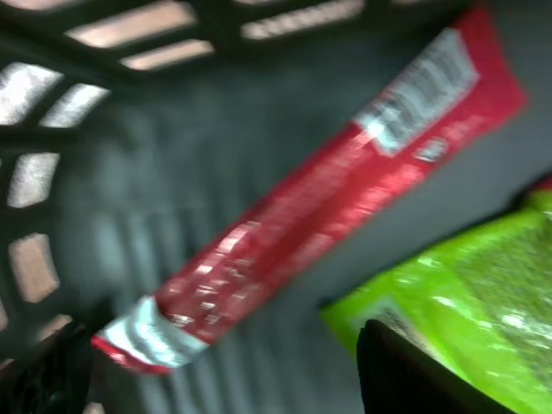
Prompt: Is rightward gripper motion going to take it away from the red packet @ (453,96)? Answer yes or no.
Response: no

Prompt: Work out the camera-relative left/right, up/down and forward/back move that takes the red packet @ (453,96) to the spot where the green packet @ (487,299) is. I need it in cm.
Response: right: 2 cm / down: 6 cm / forward: 1 cm

